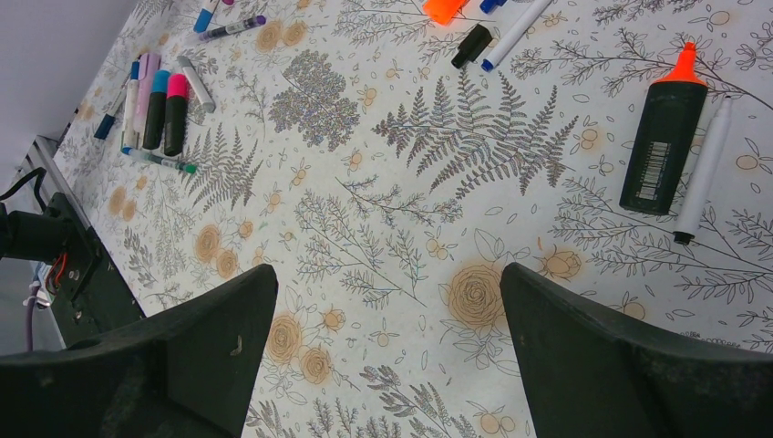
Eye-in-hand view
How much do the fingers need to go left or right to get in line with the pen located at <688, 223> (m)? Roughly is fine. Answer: Estimate: 0.16 metres right.
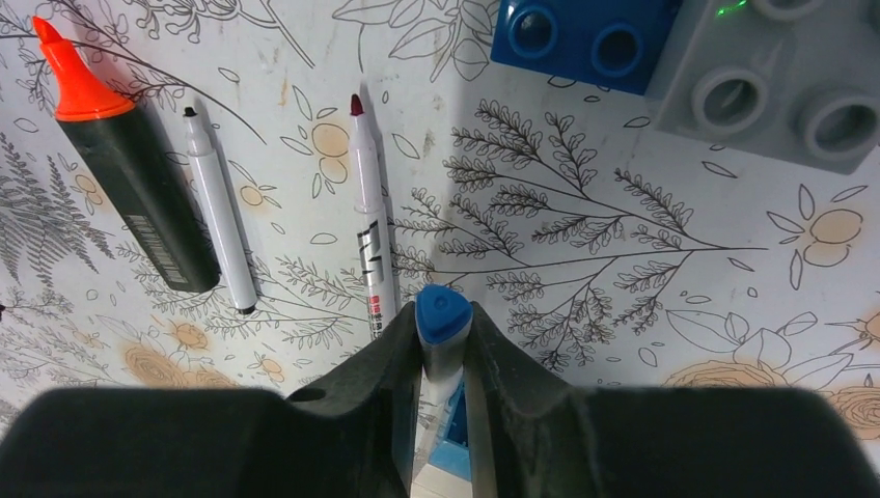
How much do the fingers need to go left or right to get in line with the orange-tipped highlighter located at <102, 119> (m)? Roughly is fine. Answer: Estimate: 0.10 metres left.
